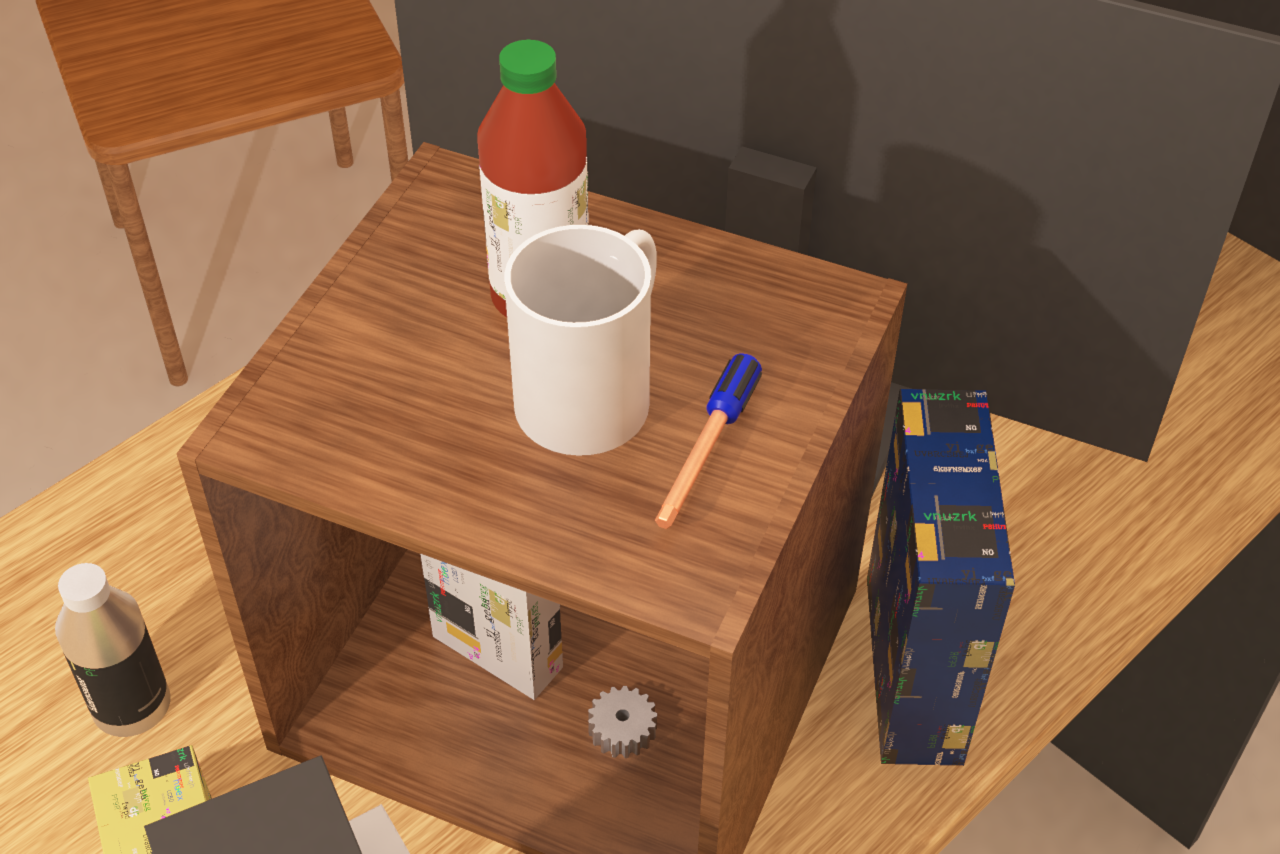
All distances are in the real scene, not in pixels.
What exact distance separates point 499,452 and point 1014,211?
40.3 centimetres

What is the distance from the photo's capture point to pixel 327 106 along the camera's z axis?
2.361 meters

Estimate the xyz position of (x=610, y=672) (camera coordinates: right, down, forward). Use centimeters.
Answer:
(-2.1, 17.5, 123.9)

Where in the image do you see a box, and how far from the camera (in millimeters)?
(937, 576), 1047 millimeters

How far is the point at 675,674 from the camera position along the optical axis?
1.238 m

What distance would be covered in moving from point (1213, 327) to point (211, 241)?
1807 mm

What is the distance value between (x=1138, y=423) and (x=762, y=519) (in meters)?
0.417

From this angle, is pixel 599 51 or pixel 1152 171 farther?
pixel 599 51

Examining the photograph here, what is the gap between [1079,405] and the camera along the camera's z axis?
1.250m

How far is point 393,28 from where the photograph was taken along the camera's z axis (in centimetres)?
320.7

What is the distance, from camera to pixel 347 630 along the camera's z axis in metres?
1.249

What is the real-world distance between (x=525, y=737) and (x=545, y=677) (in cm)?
4.5

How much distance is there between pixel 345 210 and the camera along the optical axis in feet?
9.451

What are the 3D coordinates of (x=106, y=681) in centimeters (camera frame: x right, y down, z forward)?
(-35.6, 17.0, 116.4)

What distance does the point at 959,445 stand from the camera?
1115 millimetres

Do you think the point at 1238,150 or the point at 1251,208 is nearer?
the point at 1238,150

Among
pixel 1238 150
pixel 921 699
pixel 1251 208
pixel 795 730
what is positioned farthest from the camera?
pixel 1251 208

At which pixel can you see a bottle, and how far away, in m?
[110,653], 1.144 m

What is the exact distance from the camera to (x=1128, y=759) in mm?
2118
